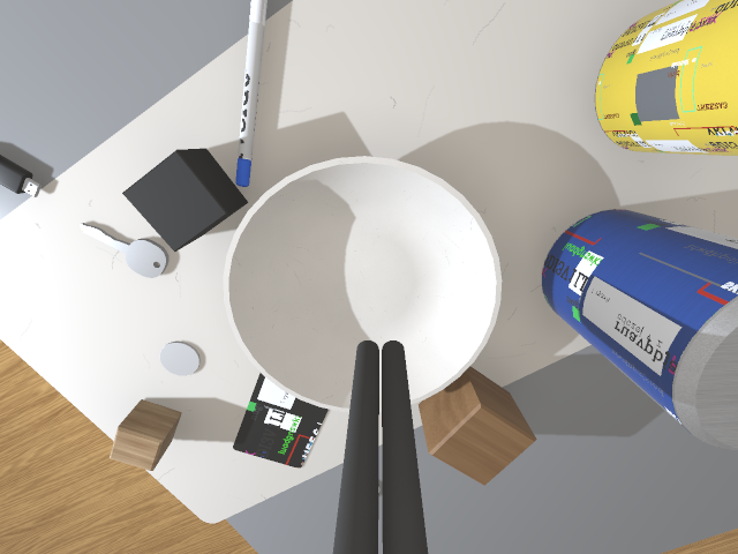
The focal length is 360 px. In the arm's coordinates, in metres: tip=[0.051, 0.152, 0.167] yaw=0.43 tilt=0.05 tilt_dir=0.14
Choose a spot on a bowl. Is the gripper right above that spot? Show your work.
Bowl: at (361, 278)
Going straight down, the gripper lands at: (374, 288)
Error right in the image ≈ -0.008 m
Error up in the image ≈ 0.007 m
Image right, in the arm's axes = (cos(yaw), sin(yaw)) = (cos(0.43), sin(0.43)) = (0.909, 0.417)
Image up, in the arm's axes = (-sin(yaw), cos(yaw)) = (-0.417, 0.909)
Move = error right × image right + error up × image up = -0.008 × (0.909, 0.417) + 0.007 × (-0.417, 0.909) = (-0.010, 0.003) m
New position = tip + move = (0.051, 0.152) + (-0.010, 0.003) = (0.041, 0.155) m
Length of the move = √((-0.010)² + 0.003²) = 0.010 m
Lined up (within 0.02 m)? 0.010 < 0.02, so yes
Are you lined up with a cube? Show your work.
Cube: at (474, 426)
Going straight down, the gripper lands at: (374, 288)
Error right in the image ≈ 0.055 m
Error up in the image ≈ -0.069 m
Image right, in the arm's axes = (cos(yaw), sin(yaw)) = (cos(0.43), sin(0.43)) = (0.909, 0.417)
Image up, in the arm's axes = (-sin(yaw), cos(yaw)) = (-0.417, 0.909)
Move = error right × image right + error up × image up = 0.055 × (0.909, 0.417) + (-0.069) × (-0.417, 0.909) = (0.079, -0.040) m
New position = tip + move = (0.051, 0.152) + (0.079, -0.040) = (0.130, 0.112) m
Length of the move = √(0.079² + (-0.040)²) = 0.089 m
Lined up (within 0.02 m)? 0.089 ≥ 0.02, so no
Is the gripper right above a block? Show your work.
Block: at (185, 196)
Going straight down, the gripper lands at: (374, 288)
Error right in the image ≈ -0.091 m
Error up in the image ≈ 0.061 m
Image right, in the arm's axes = (cos(yaw), sin(yaw)) = (cos(0.43), sin(0.43)) = (0.909, 0.417)
Image up, in the arm's axes = (-sin(yaw), cos(yaw)) = (-0.417, 0.909)
Move = error right × image right + error up × image up = -0.091 × (0.909, 0.417) + 0.061 × (-0.417, 0.909) = (-0.108, 0.018) m
New position = tip + move = (0.051, 0.152) + (-0.108, 0.018) = (-0.057, 0.170) m
Length of the move = √((-0.108)² + 0.018²) = 0.109 m
Lined up (within 0.02 m)? 0.109 ≥ 0.02, so no
